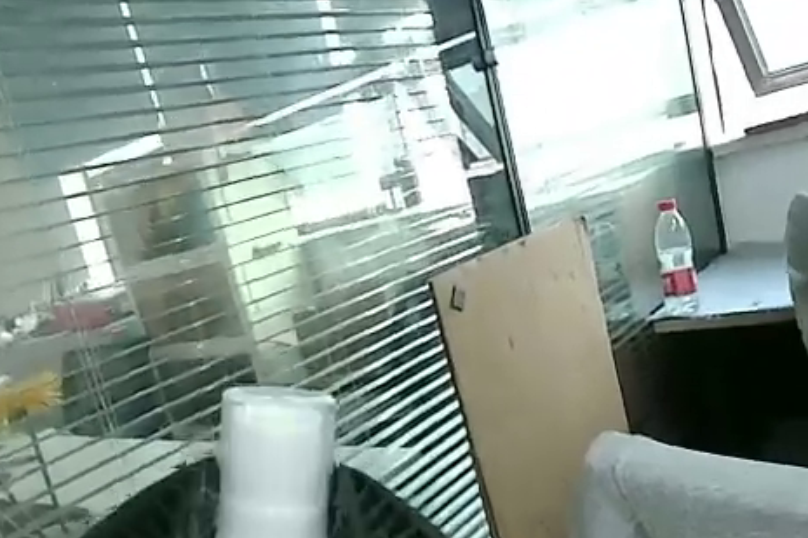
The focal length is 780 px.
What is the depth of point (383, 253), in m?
1.00
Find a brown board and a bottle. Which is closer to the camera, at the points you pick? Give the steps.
Brown board: pixel (521, 317), depth ≈ 116.8 cm
Bottle: pixel (673, 234), depth ≈ 143.3 cm
Comparison: 116.8 < 143.3
Closer: brown board
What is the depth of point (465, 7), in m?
1.12
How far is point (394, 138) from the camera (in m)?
1.02
